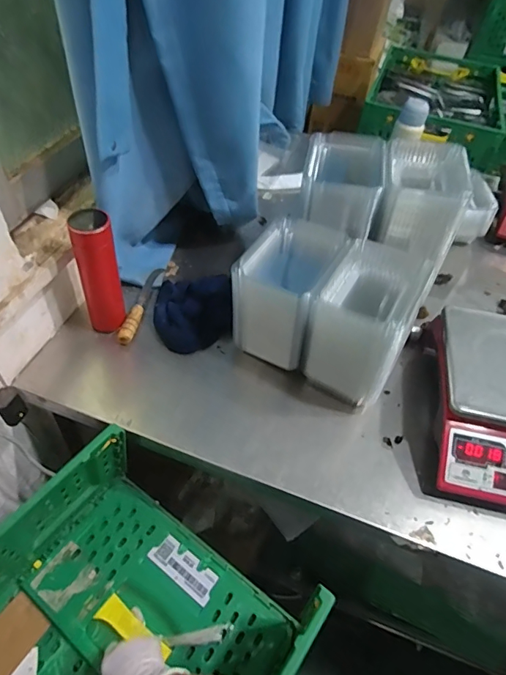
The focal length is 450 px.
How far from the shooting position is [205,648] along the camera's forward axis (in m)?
0.614

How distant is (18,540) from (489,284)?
985mm

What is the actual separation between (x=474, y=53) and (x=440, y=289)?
4.905ft

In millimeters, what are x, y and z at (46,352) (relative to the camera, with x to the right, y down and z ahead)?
(-361, 27, 775)

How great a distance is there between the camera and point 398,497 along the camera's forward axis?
25.83 inches

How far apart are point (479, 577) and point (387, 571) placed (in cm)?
20.2

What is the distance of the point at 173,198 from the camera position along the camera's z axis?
0.876 m

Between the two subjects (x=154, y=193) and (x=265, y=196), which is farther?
(x=265, y=196)

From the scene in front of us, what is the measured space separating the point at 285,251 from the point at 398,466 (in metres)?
0.391

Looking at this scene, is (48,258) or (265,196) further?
(265,196)

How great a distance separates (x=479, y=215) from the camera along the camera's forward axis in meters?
1.002

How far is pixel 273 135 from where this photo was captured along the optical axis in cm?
128.7

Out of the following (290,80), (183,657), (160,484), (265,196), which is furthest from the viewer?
(290,80)

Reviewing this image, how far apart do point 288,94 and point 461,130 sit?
0.489m

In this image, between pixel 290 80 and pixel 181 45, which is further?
pixel 290 80

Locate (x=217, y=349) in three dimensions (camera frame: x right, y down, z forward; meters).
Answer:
(-0.064, 0.022, 0.811)

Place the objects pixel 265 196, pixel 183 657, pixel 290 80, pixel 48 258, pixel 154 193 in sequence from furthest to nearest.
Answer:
pixel 290 80 > pixel 265 196 > pixel 154 193 > pixel 48 258 > pixel 183 657

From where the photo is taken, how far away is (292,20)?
114.7 centimetres

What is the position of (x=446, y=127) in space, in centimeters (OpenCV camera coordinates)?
(53.5, -58.1, 126.2)

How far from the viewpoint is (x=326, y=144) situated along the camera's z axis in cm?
82.6

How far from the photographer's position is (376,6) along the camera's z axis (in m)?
1.616

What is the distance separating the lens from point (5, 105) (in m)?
0.653

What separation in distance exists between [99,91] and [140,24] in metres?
0.113
